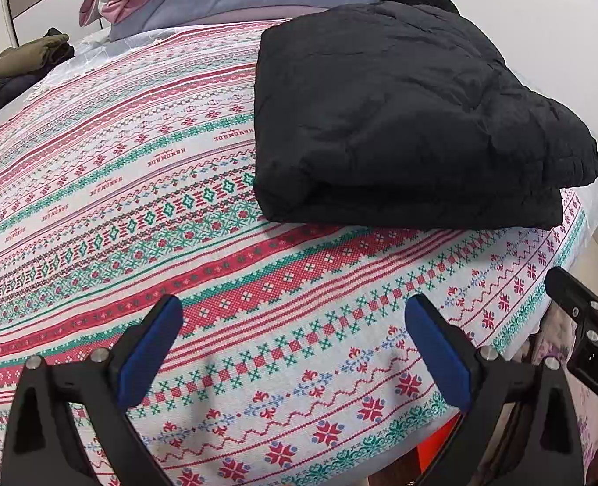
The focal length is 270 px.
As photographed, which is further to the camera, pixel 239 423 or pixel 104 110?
pixel 104 110

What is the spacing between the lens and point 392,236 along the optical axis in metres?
0.216

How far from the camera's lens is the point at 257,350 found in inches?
6.54

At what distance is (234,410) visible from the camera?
0.145 m

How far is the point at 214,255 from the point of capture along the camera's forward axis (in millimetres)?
193

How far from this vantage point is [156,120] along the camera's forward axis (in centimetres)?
25.3

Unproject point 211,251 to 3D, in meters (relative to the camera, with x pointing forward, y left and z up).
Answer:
(0.194, 0.065, -0.007)

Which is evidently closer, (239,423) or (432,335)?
(432,335)

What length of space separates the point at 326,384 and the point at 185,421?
3.80 inches

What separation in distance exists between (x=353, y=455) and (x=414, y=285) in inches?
5.32

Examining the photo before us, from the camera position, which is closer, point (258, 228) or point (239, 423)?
point (239, 423)

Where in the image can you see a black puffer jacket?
(408, 121)

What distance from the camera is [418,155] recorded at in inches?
6.01

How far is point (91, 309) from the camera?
0.524ft

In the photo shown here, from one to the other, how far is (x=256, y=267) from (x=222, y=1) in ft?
2.161

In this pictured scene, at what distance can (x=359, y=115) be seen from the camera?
0.522 feet

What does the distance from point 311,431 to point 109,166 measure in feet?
0.960

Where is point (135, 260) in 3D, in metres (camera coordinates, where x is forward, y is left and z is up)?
(0.182, 0.126, -0.015)
